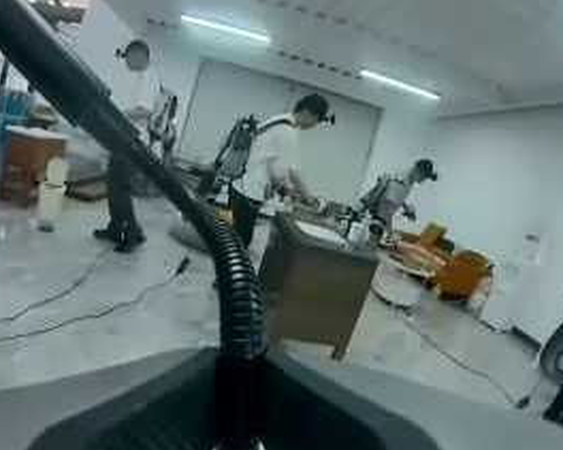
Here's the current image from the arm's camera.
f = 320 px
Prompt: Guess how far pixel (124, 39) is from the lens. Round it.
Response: Maybe 466 cm.

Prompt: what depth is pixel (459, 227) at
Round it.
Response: It's about 467 cm away.

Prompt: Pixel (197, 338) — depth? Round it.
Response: The camera is 184 cm from pixel (197, 338).

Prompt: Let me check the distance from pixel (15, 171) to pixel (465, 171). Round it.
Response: About 599 cm.

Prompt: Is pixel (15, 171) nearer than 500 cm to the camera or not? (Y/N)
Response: Y

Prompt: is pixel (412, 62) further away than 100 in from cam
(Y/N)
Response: Y

